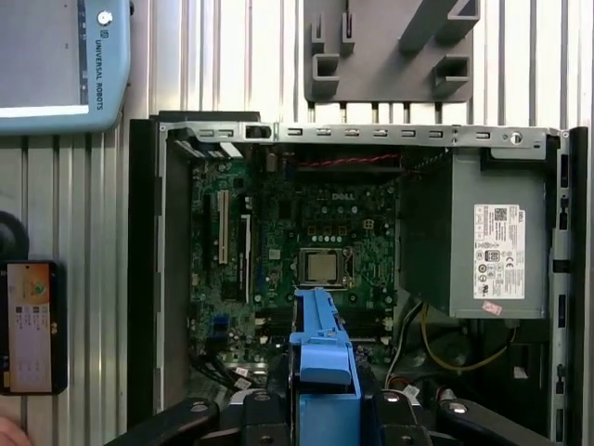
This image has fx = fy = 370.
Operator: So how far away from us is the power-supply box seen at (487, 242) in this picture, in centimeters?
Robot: 30.0 centimeters
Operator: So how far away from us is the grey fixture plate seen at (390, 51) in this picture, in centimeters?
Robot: 44.8 centimeters
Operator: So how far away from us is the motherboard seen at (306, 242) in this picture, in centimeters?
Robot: 44.1 centimeters
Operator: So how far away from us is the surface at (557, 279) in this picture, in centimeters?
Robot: 29.0 centimeters
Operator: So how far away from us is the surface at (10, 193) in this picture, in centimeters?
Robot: 45.7 centimeters
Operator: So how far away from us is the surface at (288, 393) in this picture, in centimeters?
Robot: 12.0 centimeters
